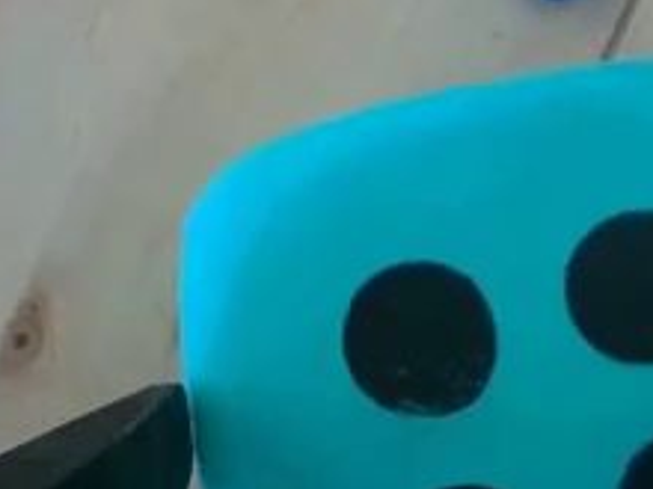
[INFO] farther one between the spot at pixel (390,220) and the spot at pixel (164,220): spot at pixel (164,220)
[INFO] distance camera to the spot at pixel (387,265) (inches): 4.4
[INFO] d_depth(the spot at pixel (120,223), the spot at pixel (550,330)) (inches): 3.3
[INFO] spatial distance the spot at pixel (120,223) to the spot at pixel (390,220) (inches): 3.7
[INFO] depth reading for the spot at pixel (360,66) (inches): 7.5
